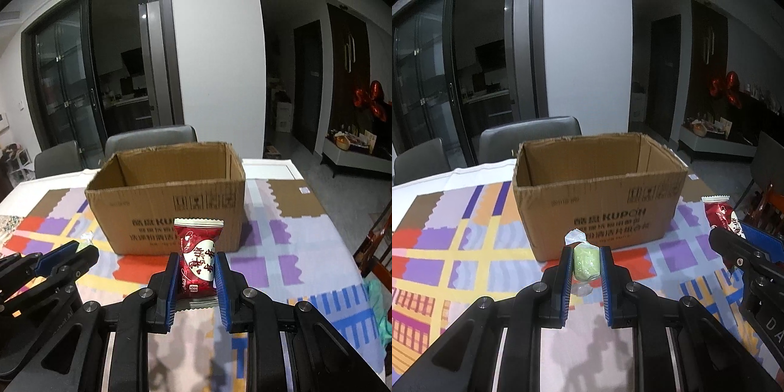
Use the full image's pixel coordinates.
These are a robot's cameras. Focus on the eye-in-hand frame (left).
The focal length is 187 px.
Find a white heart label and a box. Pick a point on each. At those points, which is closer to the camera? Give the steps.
White heart label: at (198, 259), depth ≈ 11.1 cm
Box: at (167, 196), depth ≈ 24.2 cm
Comparison: 11.1 < 24.2
Closer: white heart label
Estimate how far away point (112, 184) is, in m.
0.339
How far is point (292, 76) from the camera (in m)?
2.405
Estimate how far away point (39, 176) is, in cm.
76.8
